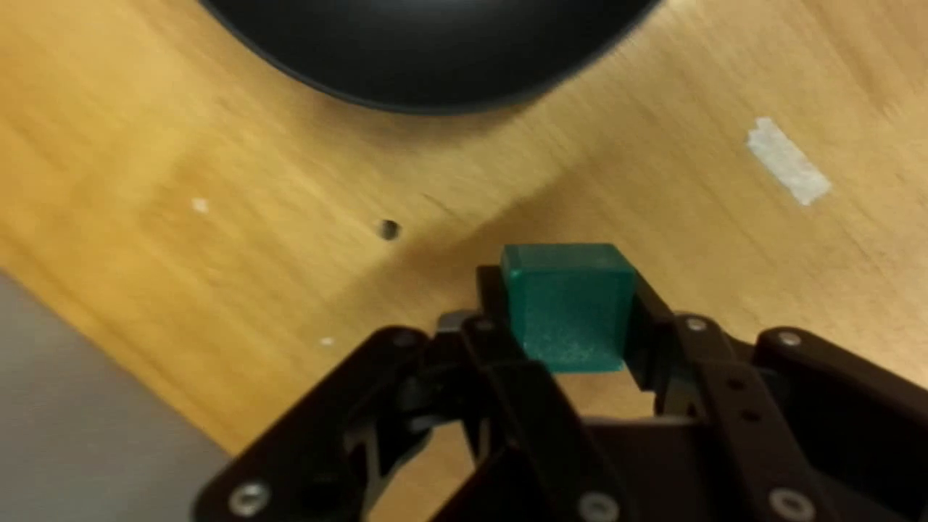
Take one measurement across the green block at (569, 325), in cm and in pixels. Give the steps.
Physical span ≈ 3.9 cm
Endpoints: (568, 244), (570, 373)
Span in the image = √((570 − 568)² + (373 − 244)²) = 129 px
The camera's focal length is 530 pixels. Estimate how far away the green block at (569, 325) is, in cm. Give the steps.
Distance = focal length × physical span ÷ span in the image = 530 × 3.9 ÷ 129 = 16.0 cm
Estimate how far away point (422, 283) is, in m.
0.25
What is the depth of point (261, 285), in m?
0.26
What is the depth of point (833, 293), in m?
0.23
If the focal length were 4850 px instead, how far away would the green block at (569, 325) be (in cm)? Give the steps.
Distance = focal length × physical span ÷ span in the image = 4850 × 3.9 ÷ 129 = 146.6 cm
